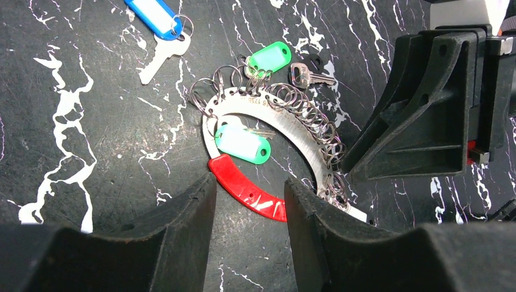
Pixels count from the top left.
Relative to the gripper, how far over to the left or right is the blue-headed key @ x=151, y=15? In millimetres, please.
71 to the left

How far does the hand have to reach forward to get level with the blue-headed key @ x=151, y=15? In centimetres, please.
11.2

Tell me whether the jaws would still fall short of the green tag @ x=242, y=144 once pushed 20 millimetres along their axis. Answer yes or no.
Yes.

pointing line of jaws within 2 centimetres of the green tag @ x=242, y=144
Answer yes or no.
No.

